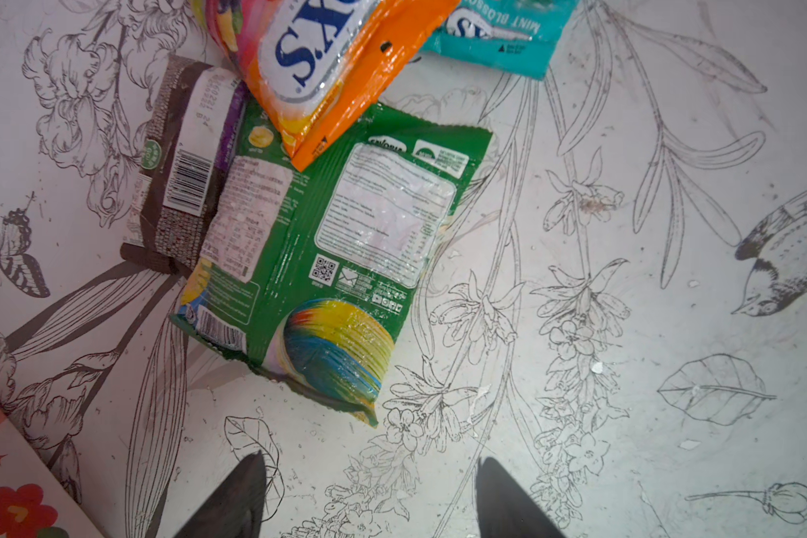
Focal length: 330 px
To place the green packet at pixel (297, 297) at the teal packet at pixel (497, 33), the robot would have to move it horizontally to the right in the image.
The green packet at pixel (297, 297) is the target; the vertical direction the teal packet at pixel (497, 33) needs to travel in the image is down.
